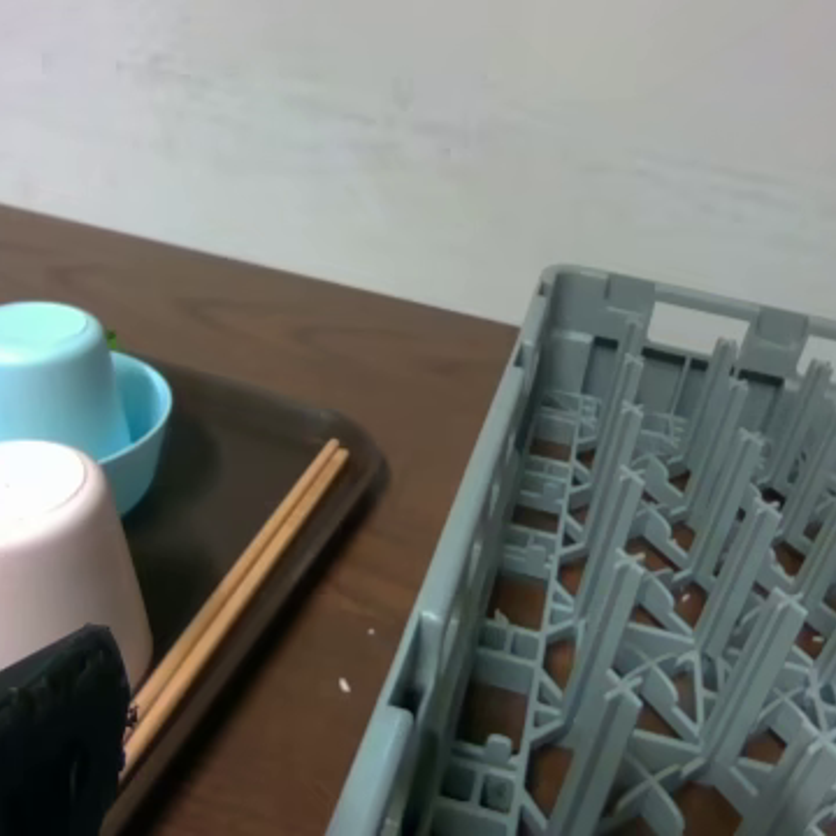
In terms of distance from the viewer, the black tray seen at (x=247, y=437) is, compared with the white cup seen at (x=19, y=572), farther.
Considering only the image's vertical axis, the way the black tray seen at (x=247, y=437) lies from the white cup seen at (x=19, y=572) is up.
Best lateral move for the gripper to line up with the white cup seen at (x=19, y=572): left.
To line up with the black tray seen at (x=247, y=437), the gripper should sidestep left.
